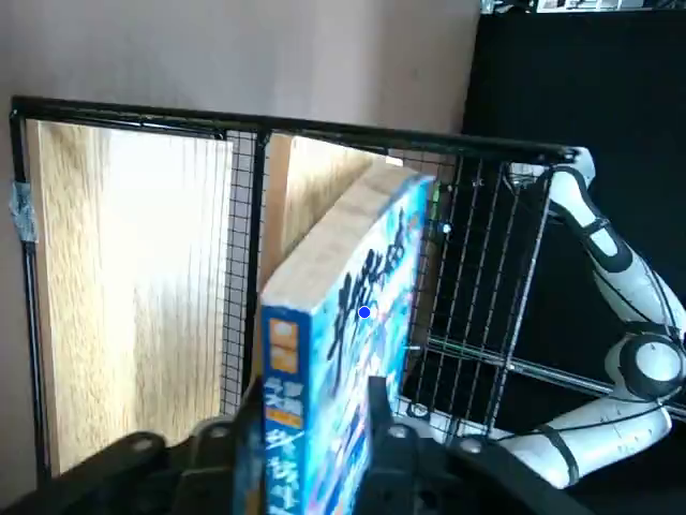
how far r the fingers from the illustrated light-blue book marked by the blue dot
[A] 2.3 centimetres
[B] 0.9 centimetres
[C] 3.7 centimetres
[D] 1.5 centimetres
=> [C]
